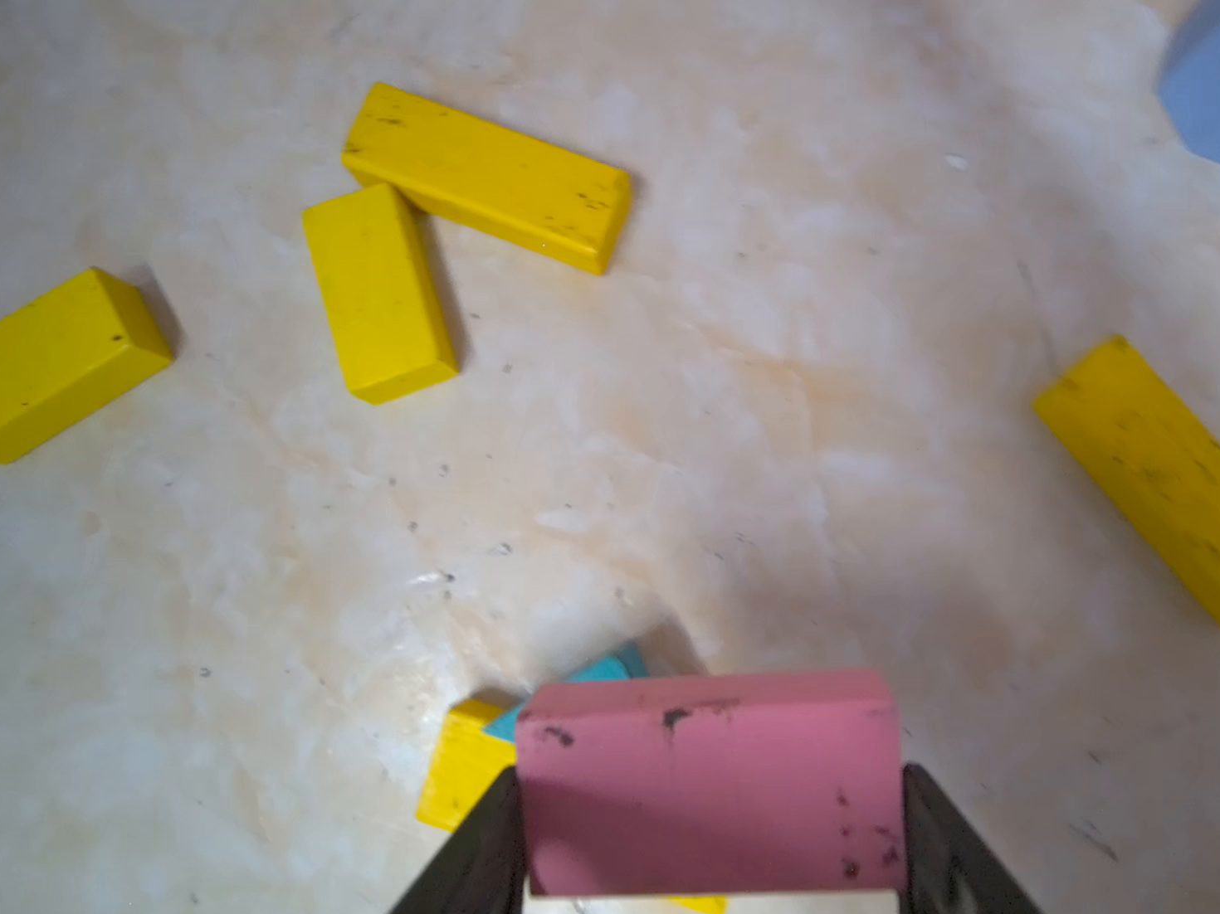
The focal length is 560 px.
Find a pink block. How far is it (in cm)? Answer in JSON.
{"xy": [698, 785], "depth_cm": 8.7}
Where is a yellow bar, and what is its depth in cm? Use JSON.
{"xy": [477, 174], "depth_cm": 18.3}
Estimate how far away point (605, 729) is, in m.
0.088
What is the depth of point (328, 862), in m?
0.167
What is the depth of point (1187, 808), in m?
0.174
